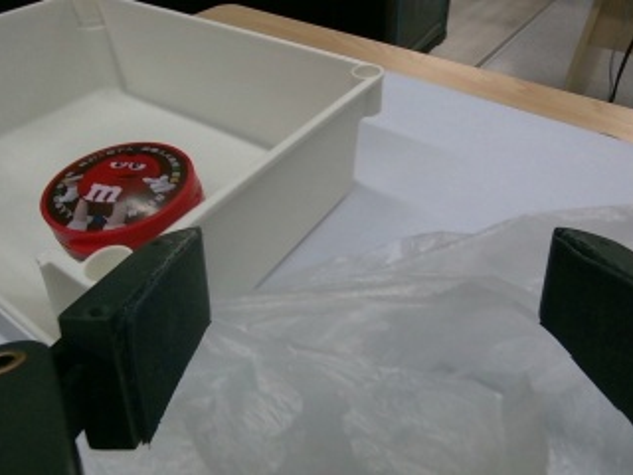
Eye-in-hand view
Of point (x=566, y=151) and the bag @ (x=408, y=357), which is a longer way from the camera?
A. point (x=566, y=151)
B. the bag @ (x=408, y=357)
A
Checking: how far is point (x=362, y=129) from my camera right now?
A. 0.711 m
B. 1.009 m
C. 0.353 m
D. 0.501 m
C
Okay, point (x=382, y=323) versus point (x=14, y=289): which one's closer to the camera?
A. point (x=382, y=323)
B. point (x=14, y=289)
A
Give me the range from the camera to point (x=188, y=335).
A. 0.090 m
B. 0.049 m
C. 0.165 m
A
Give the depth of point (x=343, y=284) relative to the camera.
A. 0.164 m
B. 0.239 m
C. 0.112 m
B
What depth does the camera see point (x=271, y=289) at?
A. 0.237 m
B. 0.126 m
A
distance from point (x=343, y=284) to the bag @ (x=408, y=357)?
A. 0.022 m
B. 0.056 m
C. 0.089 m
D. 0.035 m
B
